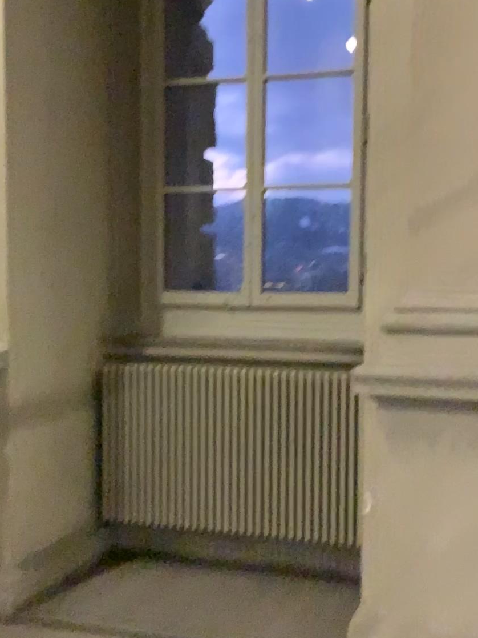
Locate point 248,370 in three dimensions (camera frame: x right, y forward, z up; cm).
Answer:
(5, 488, -28)

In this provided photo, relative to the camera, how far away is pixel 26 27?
4597 millimetres

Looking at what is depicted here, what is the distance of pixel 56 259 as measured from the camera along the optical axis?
487cm

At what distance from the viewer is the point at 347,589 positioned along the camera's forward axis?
4.65m

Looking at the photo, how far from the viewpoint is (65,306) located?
495 cm

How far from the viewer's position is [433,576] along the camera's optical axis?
11.7 feet

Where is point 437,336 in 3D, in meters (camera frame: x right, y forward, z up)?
(0.77, 3.54, -0.07)

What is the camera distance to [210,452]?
4949 mm

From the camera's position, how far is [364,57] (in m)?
3.85

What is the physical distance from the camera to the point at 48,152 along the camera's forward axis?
4771mm

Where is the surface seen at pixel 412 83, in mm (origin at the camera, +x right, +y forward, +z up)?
(687, 3637, 934)

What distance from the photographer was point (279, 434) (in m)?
4.82
